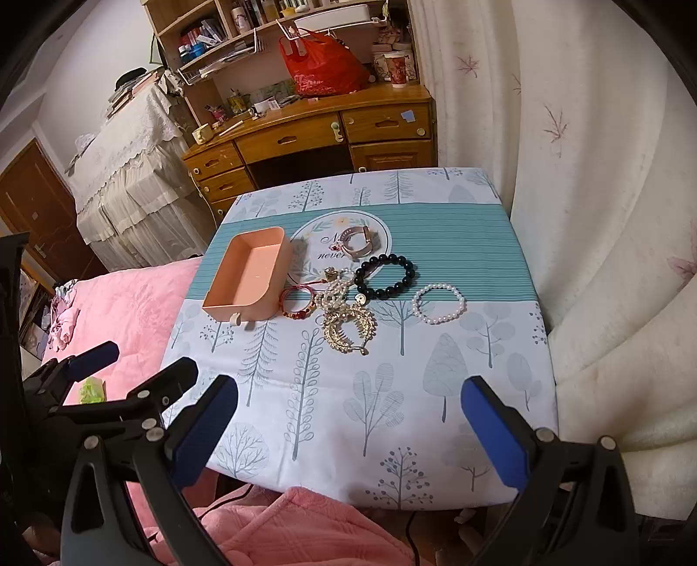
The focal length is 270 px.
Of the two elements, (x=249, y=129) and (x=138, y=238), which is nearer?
(x=249, y=129)

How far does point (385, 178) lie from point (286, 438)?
556 mm

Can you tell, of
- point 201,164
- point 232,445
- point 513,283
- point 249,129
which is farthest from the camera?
point 201,164

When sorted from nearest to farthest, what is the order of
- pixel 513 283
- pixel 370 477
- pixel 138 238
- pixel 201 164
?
pixel 370 477 < pixel 513 283 < pixel 201 164 < pixel 138 238

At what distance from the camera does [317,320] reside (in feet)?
1.31

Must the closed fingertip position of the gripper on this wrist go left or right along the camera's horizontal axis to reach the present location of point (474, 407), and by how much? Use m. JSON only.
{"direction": "right", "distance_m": 0.051}

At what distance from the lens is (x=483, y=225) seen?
43.3cm

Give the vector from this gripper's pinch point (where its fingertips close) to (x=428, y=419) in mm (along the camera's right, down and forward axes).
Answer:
(95, 108, 161)

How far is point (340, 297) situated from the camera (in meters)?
0.41

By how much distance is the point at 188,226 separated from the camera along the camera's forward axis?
127.9 cm

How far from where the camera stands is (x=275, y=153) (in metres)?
1.01

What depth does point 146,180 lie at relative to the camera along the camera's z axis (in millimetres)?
1015

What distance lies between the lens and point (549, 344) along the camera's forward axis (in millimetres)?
295

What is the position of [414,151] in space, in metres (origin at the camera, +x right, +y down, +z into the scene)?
(0.261, -0.597, 0.932)

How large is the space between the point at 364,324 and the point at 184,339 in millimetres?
349

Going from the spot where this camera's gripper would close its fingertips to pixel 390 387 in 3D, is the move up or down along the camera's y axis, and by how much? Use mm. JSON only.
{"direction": "down", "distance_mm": 74}

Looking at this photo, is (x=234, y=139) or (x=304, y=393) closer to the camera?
(x=304, y=393)

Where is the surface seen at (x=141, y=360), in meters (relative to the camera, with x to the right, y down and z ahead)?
(-0.636, 0.184, 0.617)

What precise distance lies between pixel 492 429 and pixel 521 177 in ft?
1.35

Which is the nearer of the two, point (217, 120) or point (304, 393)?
point (304, 393)

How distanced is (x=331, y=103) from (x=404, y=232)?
0.79 meters

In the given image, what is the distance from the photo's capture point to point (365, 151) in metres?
0.96

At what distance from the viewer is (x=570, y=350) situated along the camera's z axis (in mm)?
237

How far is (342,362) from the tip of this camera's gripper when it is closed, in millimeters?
232

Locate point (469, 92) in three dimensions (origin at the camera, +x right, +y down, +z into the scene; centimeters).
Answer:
(28.6, -49.4, 44.1)

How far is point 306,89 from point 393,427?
1251 mm

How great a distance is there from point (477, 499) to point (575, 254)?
12.20 inches
